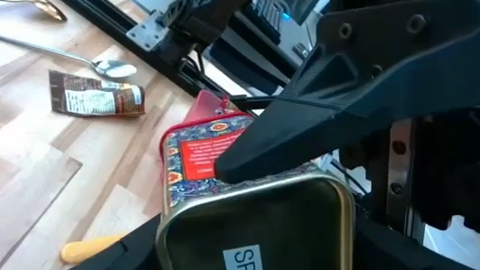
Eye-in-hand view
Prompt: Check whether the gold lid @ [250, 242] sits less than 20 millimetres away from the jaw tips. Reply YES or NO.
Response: NO

